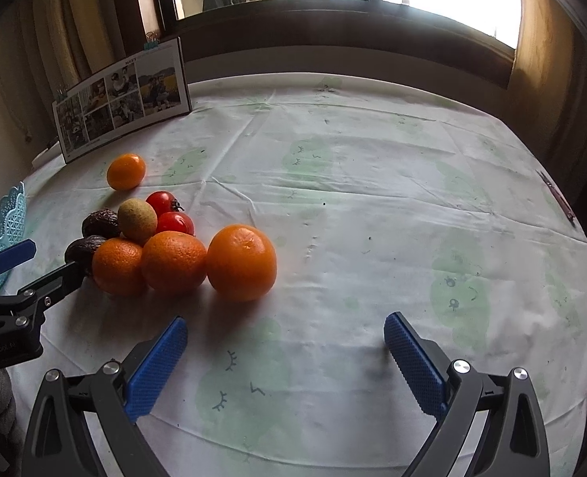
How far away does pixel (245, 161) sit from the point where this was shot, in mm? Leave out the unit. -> 219
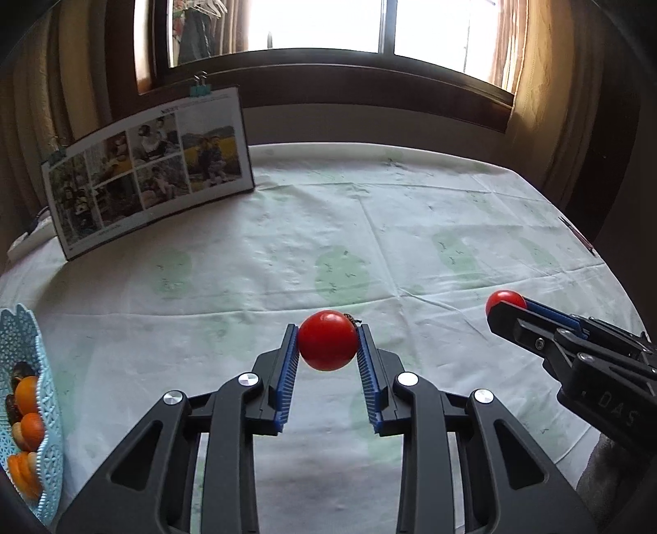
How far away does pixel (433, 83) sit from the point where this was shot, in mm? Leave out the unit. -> 540
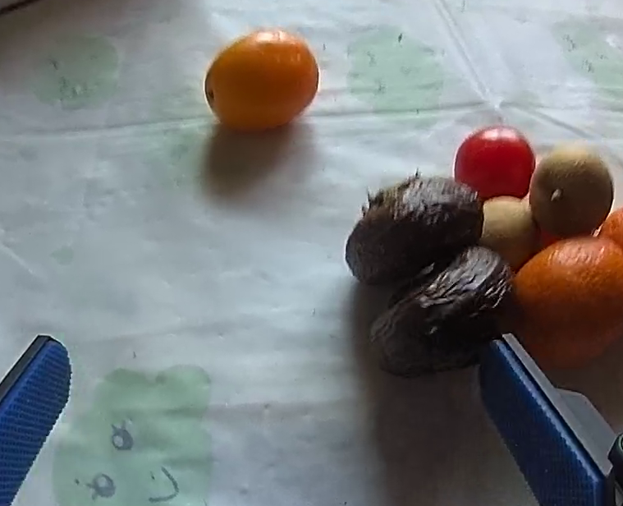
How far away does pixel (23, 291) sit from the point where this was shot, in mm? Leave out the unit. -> 151
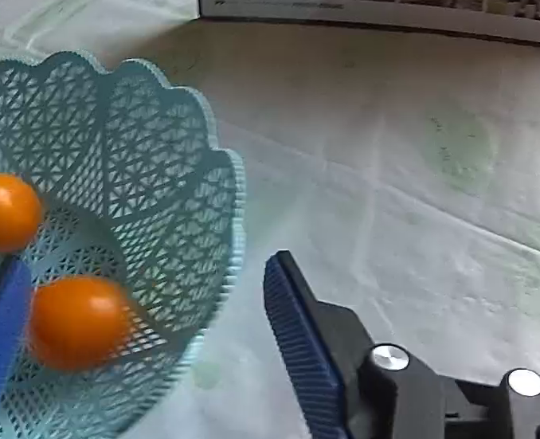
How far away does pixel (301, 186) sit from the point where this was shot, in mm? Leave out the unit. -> 244
